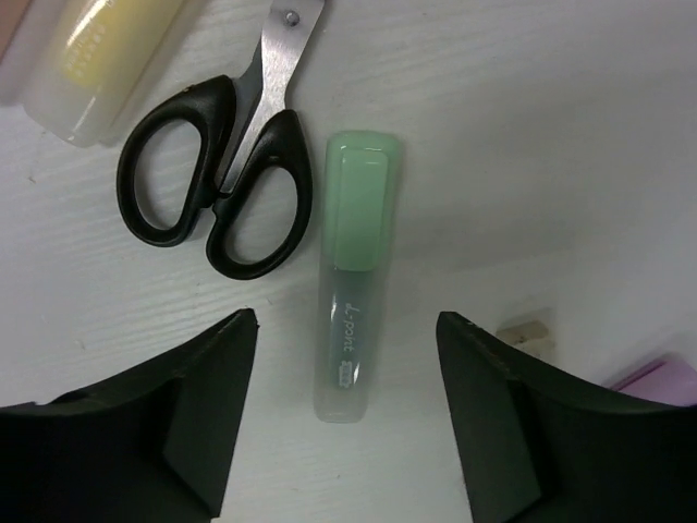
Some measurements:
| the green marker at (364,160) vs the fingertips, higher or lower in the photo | higher |
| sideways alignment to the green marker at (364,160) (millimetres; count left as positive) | -6 |
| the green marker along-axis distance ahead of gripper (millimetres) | 31 |
